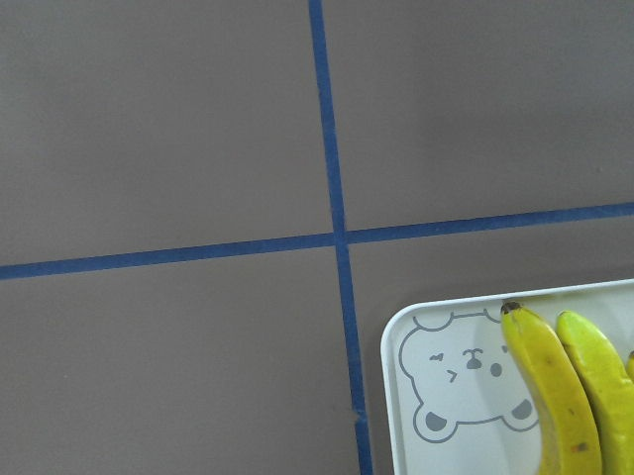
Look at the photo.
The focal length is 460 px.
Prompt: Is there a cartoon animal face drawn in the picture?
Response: Yes, there is.

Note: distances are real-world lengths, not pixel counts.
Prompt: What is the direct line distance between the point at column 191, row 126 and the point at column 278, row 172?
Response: Around 7.3 centimeters.

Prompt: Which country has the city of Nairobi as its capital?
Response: Nairobi is the capital of Kenya.

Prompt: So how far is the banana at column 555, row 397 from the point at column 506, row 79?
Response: My estimate is 23.6 centimeters.

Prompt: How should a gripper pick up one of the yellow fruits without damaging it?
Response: Close gently around the middle of its curved body and lift it slowly.

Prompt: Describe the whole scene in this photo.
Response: A plain grey-brown surface is divided by blue lines that cross near the middle. In the lower right corner sits a white tray with a winking bear drawn on it, holding yellow bananas that run off the edge of the view.

